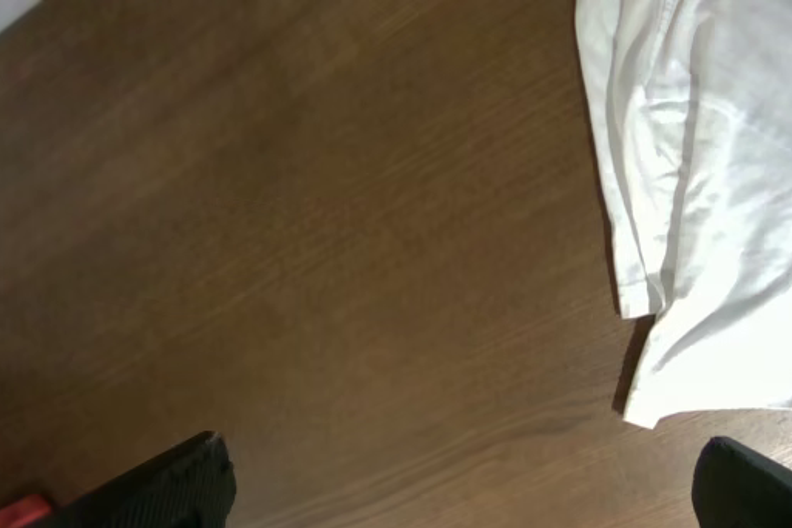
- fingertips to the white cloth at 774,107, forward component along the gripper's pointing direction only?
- approx. 22.7 centimetres
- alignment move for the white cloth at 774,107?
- 17.6 centimetres to the right, then 4.1 centimetres up
